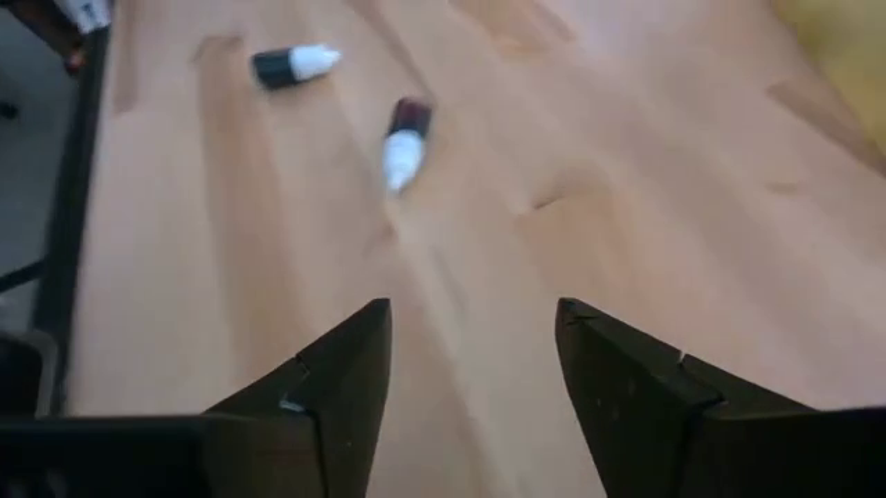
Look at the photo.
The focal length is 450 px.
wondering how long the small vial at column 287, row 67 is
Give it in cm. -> A ruler laid along the small vial at column 287, row 67 would read about 4.9 centimeters.
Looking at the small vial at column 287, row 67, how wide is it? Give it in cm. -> The width across the small vial at column 287, row 67 works out to 1.9 centimeters.
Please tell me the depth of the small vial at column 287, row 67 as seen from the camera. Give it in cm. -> Measured from the camera, the small vial at column 287, row 67 is 25.0 centimeters away.
